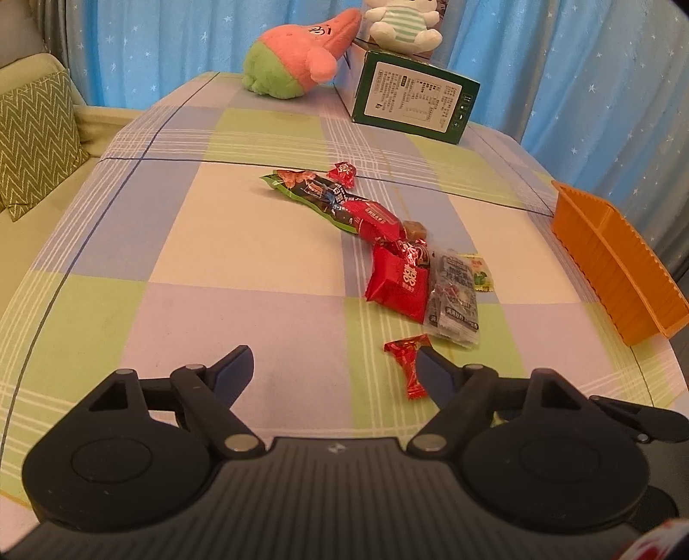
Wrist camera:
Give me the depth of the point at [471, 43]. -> 64.8 centimeters
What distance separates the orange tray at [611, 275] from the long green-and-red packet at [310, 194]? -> 37.0 centimeters
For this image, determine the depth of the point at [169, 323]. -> 19.1 centimeters
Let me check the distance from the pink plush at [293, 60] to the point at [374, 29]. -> 14.1 centimeters
